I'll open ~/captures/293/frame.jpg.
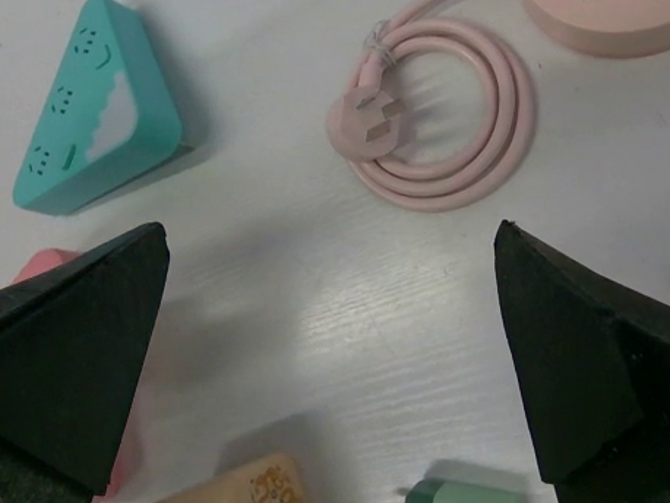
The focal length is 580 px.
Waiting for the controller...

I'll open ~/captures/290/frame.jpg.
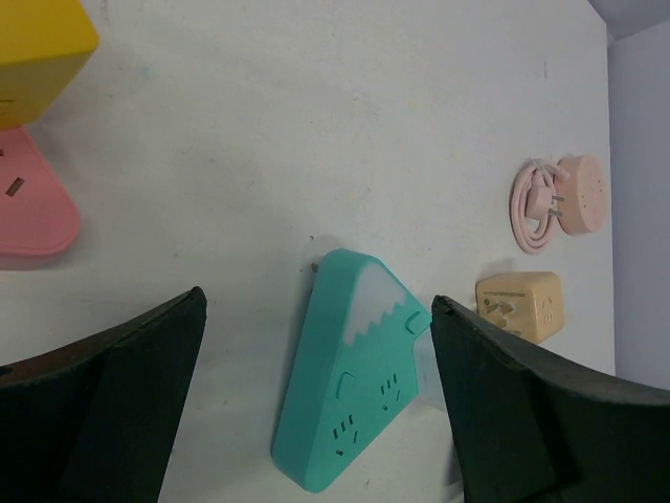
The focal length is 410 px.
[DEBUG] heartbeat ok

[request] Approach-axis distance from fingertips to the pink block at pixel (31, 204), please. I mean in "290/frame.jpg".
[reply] The pink block at pixel (31, 204): 2.4 cm.
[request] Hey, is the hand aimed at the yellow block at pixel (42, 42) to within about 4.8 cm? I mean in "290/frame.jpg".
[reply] no
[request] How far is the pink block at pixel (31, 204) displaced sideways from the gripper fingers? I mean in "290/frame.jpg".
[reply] 10.3 cm to the left, more or less.
